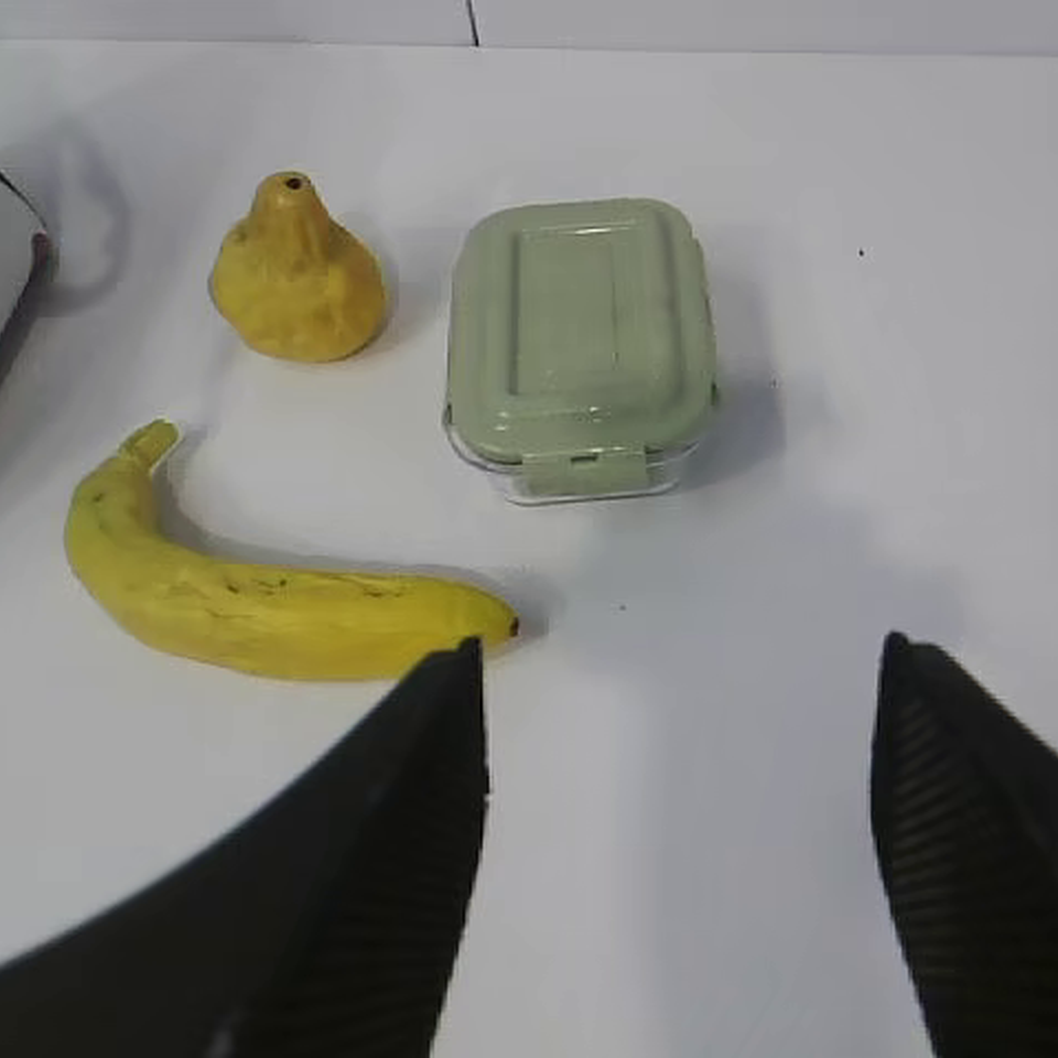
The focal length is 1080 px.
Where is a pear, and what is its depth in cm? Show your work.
Position in the image: (296, 285)
Edge pixels: (236, 329), (349, 233)
Size in pixels = sqrt((349 - 236)^2 + (329 - 233)^2) = 148 px
Actual size ≈ 6.7 cm
Distance = focal length * actual size / size in pixels = 1080 * 6.7 / 148 = 48.9 cm
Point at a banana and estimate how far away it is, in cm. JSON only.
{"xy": [287, 622], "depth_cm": 38.8}
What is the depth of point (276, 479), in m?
0.468
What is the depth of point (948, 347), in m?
0.492
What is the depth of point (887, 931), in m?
0.351
